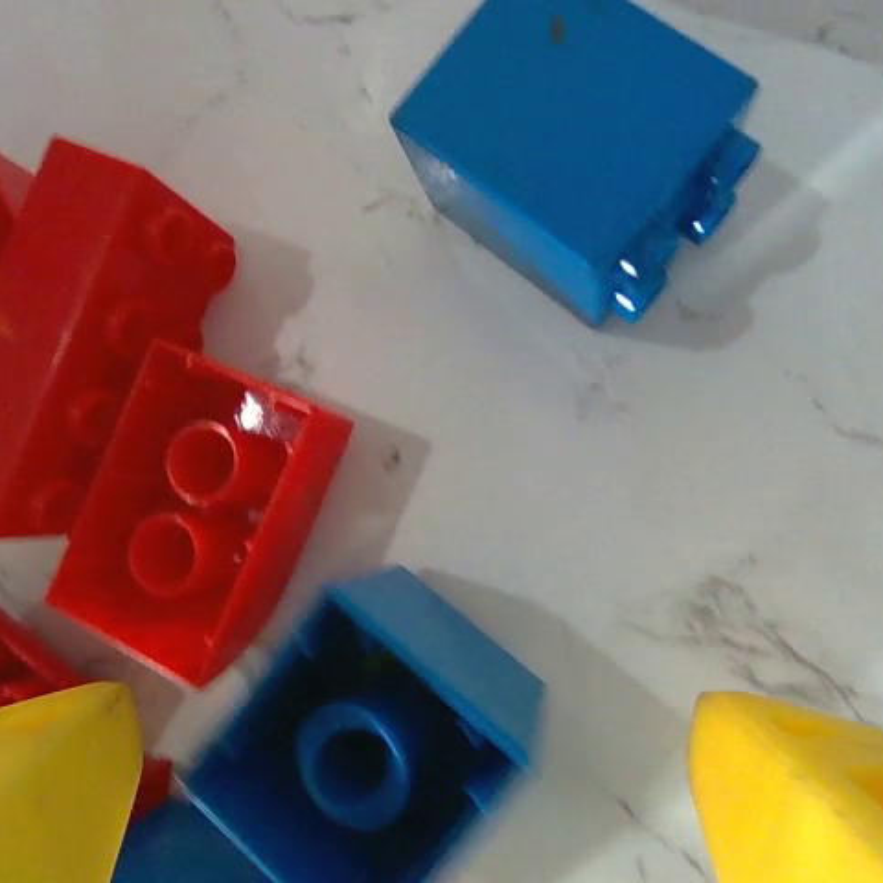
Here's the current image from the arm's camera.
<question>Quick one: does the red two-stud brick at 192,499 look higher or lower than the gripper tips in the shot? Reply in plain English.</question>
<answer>In the shot, the red two-stud brick at 192,499 appears higher than the gripper tips.</answer>
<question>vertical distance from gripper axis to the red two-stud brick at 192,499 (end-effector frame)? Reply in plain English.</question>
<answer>A correction of 1.6 cm up.</answer>
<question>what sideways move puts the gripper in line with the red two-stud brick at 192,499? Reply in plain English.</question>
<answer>3.6 cm to the left, approximately.</answer>
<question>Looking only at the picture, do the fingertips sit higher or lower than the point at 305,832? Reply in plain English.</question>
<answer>The fingertips are higher in the picture.</answer>
